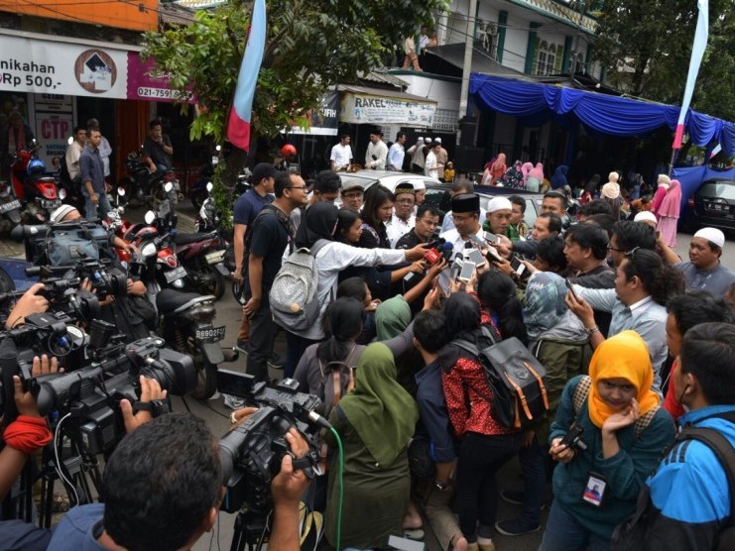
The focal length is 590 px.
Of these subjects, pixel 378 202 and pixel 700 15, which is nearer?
pixel 378 202

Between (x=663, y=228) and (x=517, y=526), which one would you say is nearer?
(x=517, y=526)

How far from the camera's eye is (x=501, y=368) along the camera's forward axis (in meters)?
2.94

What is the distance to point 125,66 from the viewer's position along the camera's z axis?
8.61 meters

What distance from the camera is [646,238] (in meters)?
3.91

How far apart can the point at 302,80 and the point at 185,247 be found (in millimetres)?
2582

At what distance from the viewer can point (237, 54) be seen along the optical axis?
263 inches

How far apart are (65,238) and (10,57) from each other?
4.47m

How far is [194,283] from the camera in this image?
6930 mm

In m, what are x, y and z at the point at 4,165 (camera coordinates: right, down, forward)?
(-5.66, -1.73, 9.24)

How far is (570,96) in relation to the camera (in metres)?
15.1

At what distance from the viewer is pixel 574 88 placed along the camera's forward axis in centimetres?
1628

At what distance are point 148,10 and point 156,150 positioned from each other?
2193 millimetres

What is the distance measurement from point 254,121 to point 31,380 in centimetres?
553

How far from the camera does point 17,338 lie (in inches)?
99.8

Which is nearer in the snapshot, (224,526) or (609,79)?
(224,526)

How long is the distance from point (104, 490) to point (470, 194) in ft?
11.2

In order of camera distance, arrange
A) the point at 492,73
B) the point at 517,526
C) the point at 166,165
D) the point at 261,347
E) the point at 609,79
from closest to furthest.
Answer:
1. the point at 517,526
2. the point at 261,347
3. the point at 166,165
4. the point at 492,73
5. the point at 609,79

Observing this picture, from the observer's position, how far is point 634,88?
19.6 meters

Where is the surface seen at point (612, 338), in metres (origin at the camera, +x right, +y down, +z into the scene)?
(0.96, 0.25, 2.34)

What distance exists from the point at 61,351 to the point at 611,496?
238 centimetres

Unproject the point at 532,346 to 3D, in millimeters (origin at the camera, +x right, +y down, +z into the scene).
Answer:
(965, 416, 3488)

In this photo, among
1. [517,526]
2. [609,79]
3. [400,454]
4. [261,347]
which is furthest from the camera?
[609,79]
